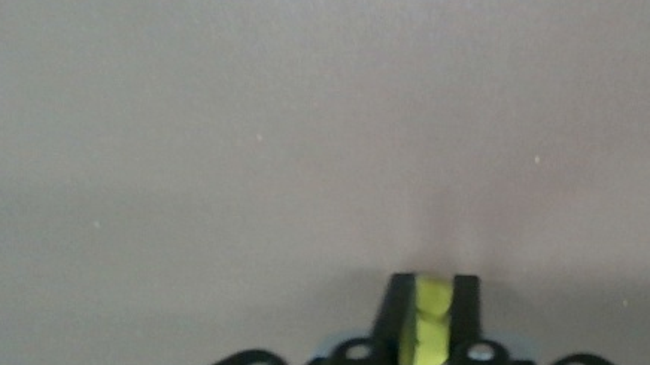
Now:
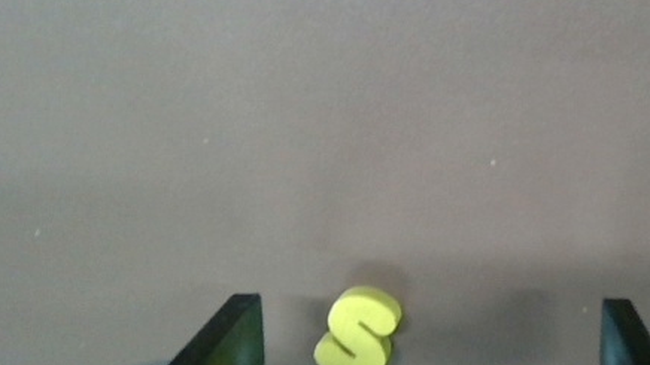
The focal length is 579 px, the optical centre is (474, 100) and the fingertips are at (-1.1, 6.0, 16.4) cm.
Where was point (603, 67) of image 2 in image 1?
[643, 68]
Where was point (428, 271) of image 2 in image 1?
[476, 266]
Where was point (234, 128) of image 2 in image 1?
[288, 126]
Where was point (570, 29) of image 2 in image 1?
[612, 30]
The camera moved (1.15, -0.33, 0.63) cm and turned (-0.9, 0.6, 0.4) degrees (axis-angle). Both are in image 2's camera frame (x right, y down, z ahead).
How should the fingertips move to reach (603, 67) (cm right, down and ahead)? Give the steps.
In image 1: (643, 68)
Lens distortion: small
With the camera's turn undone = (643, 68) rotated by (0.9, -0.6, -0.4) degrees = (636, 58)
Parallax in x = 636 − 603 = 33 px
Pixels from centre = 636 − 474 = 162 px
Depth = (focal length × move right − pixels from centre × move ahead) ÷ parallax = (579 × 1.15 − 162 × 0.63) ÷ 33 = (665.85 − 102.06) ÷ 33 = 563.79 ÷ 33 = 17.1 cm
Right of the camera = (x − centre x) × depth ÷ focal length = (603 − 474) × 17.1 ÷ 579 = 3.8 cm
Down from the camera = (y − centre y) × depth ÷ focal length = (67 − 100) × 17.1 ÷ 579 = -1.0 cm
From the fingertips = (right, down, depth) − fingertips = (3.8, -1.0, 17.1) − (-1.1, 6.0, 16.4) = (4.9, -7.0, 0.7) cm
Would the fingertips close on that exact spot? no
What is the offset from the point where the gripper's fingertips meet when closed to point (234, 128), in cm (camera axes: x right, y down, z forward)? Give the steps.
In image 1: (288, 126)
Lens distortion: small
With the camera's turn undone = (288, 126) rotated by (0.9, -0.6, -0.4) degrees = (282, 118)
Parallax in x = 282 − 234 = 48 px
Pixels from centre = 282 − 474 = -192 px
Depth = (focal length × move right − pixels from centre × move ahead) ÷ parallax = (579 × 1.15 − (-192) × 0.63) ÷ 48 = (665.85 − (-120.96)) ÷ 48 = 786.81 ÷ 48 = 16.4 cm
Right of the camera = (x − centre x) × depth ÷ focal length = (234 − 474) × 16.4 ÷ 579 = -6.8 cm
Down from the camera = (y − centre y) × depth ÷ focal length = (128 − 100) × 16.4 ÷ 579 = 0.8 cm
From the fingertips = (right, down, depth) − fingertips = (-6.8, 0.8, 16.4) − (-1.1, 6.0, 16.4) = (-5.7, -5.2, 0.0) cm
Would the fingertips close on that exact spot? no
